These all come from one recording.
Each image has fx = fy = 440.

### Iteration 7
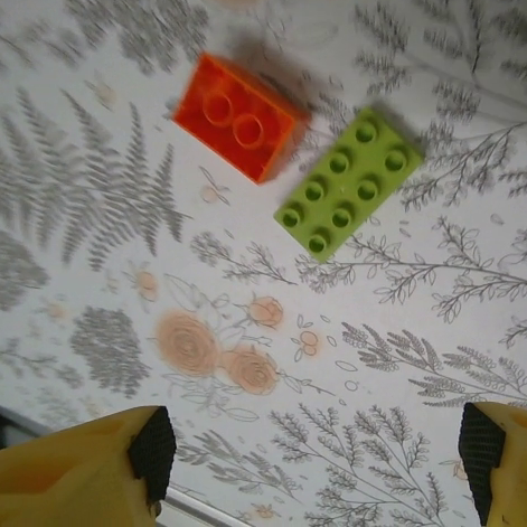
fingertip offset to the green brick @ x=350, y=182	right by 16 mm; up by 23 mm; forward by 108 mm

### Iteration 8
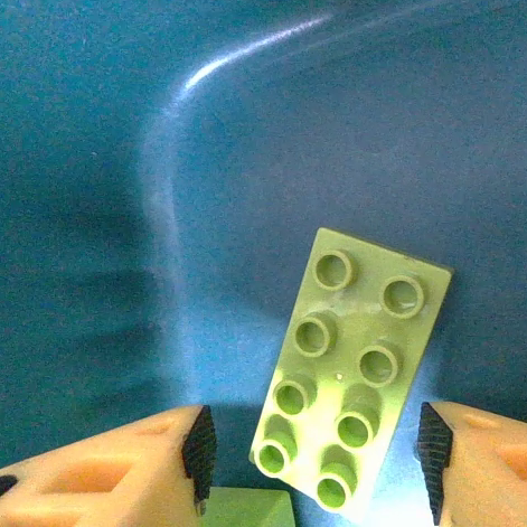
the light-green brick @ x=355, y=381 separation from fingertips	13 mm
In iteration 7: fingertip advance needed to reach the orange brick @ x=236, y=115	115 mm
